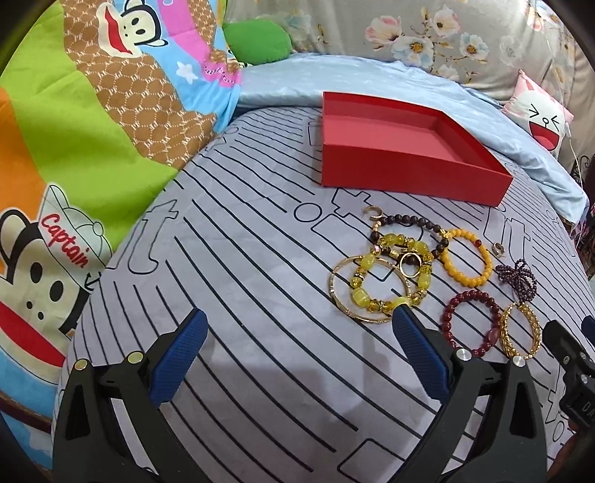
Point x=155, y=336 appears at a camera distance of 130mm.
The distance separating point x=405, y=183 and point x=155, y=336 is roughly 262mm.
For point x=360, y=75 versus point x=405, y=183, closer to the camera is point x=405, y=183.
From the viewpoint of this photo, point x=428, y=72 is 789mm away.
